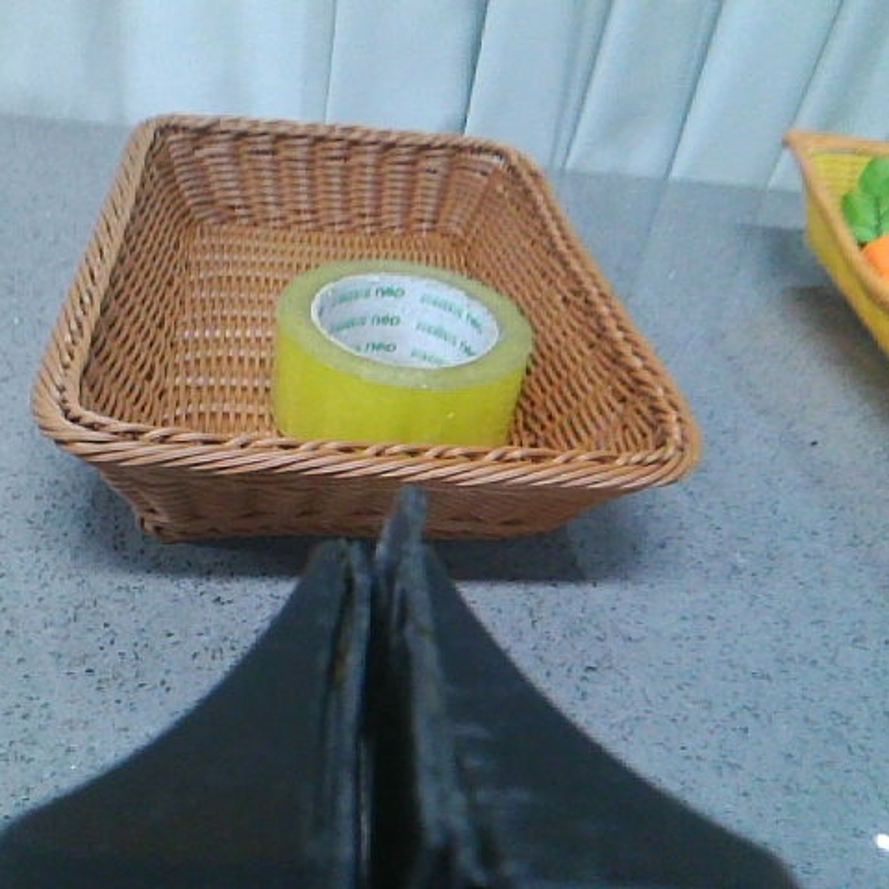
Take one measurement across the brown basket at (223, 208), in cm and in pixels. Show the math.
Physical size: about 24.3 cm
Edges: (53, 330), (631, 323)
Size in the image = sqrt((631 - 53)^2 + (330 - 323)^2) = 578 px
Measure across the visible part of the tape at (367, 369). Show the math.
Physical size: about 10.2 cm
Edges: (276, 346), (526, 357)
Size in the image = sqrt((526 - 276)^2 + (357 - 346)^2) = 250 px
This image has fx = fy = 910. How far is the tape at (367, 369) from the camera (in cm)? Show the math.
Depth = focal length * physical size / size in the image = 910 * 10.2 / 250 = 37.1 cm
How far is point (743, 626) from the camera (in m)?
0.353
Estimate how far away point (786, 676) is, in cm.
33.4
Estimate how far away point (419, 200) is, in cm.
58.6
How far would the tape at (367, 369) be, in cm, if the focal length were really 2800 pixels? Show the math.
Depth = focal length * physical size / size in the image = 2800 * 10.2 / 250 = 114.2 cm
